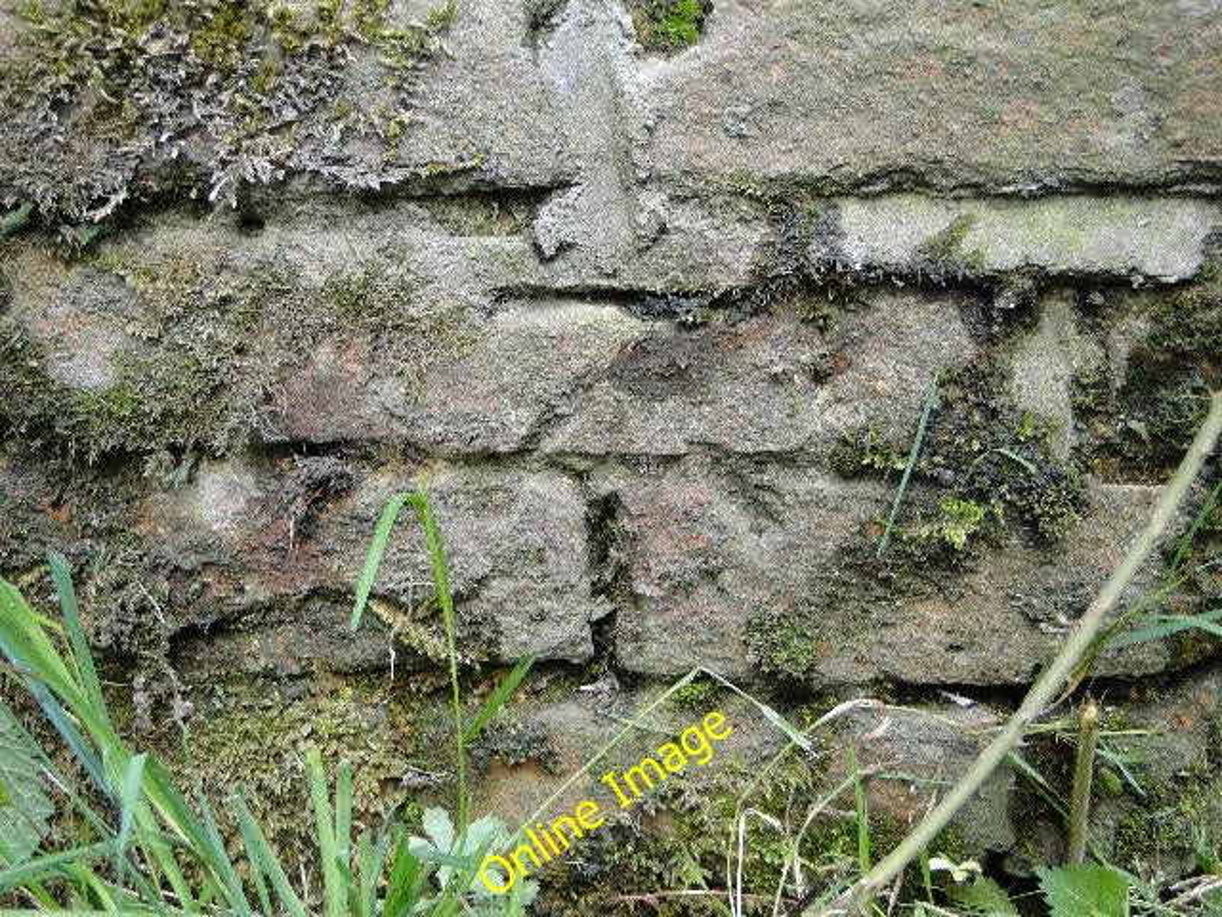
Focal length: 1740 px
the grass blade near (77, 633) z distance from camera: 66.5 centimetres
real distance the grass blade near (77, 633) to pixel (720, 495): 27.9 centimetres
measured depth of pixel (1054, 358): 76.2 centimetres
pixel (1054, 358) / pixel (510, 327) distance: 23.8 centimetres
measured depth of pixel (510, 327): 76.3 centimetres
